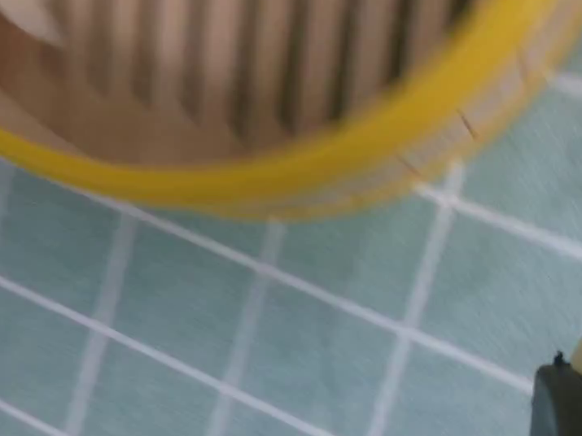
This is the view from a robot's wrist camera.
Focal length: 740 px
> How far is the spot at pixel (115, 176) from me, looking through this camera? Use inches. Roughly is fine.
7in
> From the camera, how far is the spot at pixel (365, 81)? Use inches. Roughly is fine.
8in
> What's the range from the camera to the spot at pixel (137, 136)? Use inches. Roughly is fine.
9in
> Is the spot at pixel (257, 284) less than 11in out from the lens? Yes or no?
yes
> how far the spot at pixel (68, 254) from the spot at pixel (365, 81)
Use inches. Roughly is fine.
4in
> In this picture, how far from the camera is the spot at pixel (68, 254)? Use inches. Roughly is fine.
10in
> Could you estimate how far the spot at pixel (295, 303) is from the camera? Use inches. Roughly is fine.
9in
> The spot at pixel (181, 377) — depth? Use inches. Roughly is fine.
9in
